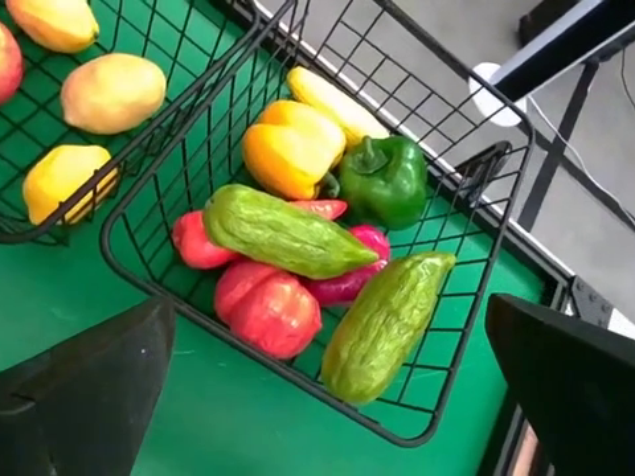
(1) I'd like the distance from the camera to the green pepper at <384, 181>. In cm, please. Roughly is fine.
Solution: 35 centimetres
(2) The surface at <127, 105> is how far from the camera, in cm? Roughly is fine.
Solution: 31 centimetres
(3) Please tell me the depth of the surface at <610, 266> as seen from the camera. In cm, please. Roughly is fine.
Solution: 190 centimetres
